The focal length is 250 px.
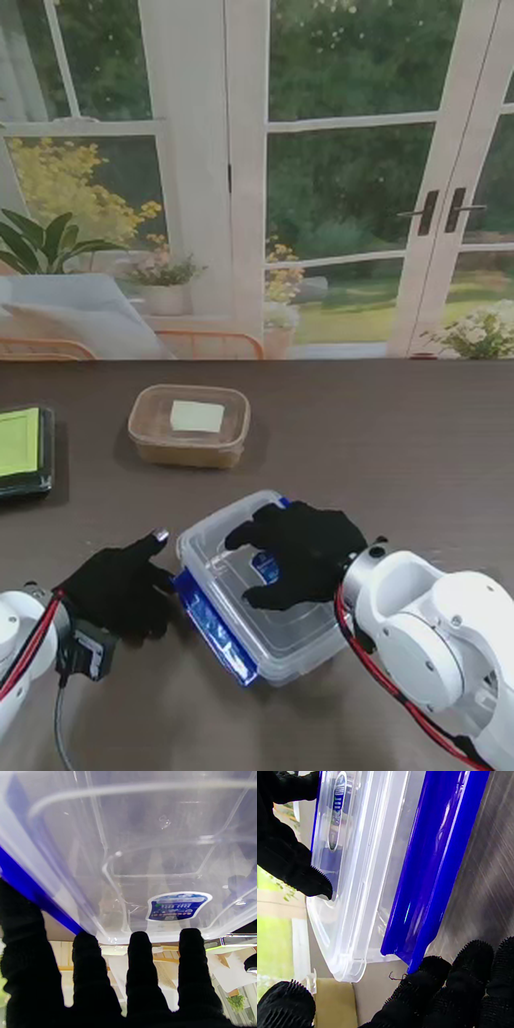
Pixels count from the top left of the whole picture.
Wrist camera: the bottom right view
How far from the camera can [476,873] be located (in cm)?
14.8

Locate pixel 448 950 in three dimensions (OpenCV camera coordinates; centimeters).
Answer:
(4.3, 3.5, 16.4)

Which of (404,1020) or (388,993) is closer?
(404,1020)

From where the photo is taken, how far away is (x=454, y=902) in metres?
0.162

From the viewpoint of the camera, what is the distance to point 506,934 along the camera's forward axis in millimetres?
126

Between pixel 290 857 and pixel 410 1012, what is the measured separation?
11.6 cm

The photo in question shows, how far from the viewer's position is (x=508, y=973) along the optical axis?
10.1cm

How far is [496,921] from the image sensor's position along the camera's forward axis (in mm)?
132

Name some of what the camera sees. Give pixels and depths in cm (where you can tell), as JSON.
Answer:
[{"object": "clear lid", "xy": [356, 861]}, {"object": "blue latch", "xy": [433, 851], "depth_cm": 12.7}]

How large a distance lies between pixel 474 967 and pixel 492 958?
12mm

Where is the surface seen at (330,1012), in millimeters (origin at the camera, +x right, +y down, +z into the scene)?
(-65, 135, 291)

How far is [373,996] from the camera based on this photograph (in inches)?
10.11

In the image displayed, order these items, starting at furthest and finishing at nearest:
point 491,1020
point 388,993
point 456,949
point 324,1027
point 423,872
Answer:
point 324,1027 → point 388,993 → point 456,949 → point 423,872 → point 491,1020

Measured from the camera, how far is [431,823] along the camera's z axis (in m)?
0.125

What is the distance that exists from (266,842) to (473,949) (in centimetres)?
13.0

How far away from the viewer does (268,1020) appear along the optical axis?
0.079 meters

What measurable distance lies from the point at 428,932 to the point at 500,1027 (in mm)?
55

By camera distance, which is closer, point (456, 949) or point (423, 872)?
point (423, 872)
